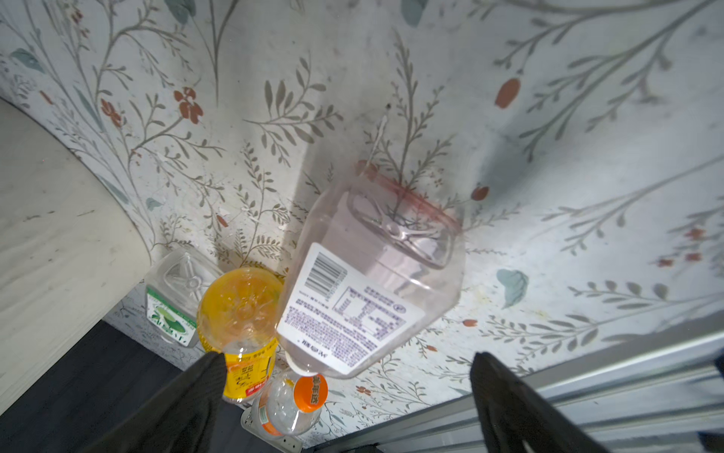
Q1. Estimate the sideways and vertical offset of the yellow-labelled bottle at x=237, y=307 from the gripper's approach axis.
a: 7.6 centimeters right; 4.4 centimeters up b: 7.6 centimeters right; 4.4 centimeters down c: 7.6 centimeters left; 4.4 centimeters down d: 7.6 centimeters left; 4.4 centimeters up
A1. c: 7.6 centimeters left; 4.4 centimeters down

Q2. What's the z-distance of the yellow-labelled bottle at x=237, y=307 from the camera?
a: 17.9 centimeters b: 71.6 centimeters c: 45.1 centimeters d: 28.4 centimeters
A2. a: 17.9 centimeters

